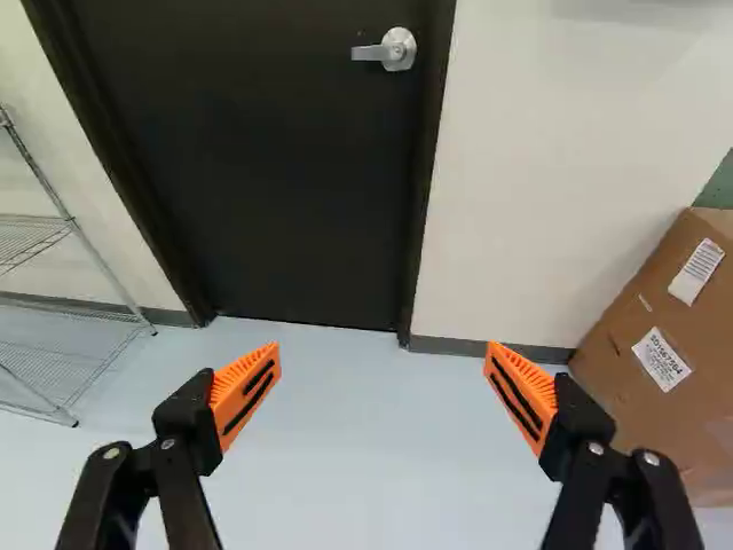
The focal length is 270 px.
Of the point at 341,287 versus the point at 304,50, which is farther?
the point at 341,287

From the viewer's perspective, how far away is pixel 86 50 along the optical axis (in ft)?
2.069

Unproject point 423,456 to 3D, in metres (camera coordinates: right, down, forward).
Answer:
(0.146, 0.518, 0.827)

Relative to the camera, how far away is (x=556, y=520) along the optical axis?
0.261 feet

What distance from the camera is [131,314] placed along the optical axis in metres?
1.210

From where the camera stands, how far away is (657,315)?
0.719m

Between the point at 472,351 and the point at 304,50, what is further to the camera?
the point at 472,351

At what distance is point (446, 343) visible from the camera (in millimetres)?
1068

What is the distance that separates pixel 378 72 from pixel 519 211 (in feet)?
1.629

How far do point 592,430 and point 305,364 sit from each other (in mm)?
1057

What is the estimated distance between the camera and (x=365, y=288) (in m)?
1.045

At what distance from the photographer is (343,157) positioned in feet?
2.514

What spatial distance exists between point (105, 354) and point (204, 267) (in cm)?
55.3

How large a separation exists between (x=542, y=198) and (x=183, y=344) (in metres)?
1.409

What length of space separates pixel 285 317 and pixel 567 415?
1194mm

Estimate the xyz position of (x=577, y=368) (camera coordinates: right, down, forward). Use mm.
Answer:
(766, 309, 1017)

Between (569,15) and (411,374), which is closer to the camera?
(569,15)

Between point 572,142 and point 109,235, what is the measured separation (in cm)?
143.2

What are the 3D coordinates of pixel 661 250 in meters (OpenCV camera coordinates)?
(0.795, -0.101, 0.732)

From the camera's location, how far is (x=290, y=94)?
68.6cm

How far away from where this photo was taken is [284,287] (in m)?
1.091
